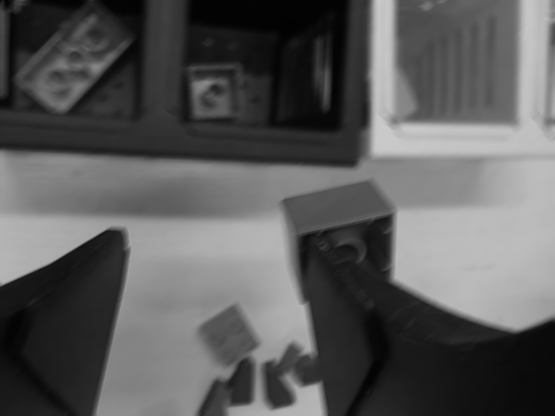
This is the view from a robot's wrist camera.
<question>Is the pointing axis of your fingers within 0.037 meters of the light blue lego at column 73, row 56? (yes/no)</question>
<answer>No.</answer>
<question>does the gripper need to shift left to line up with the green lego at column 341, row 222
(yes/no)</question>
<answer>No.</answer>
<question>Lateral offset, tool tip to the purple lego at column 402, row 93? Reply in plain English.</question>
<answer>From here, 0.119 meters to the right.</answer>
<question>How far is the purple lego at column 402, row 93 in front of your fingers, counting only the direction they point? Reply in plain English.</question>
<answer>Still 0.158 meters.</answer>
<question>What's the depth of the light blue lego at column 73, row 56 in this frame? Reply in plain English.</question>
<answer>It's 0.265 meters away.</answer>
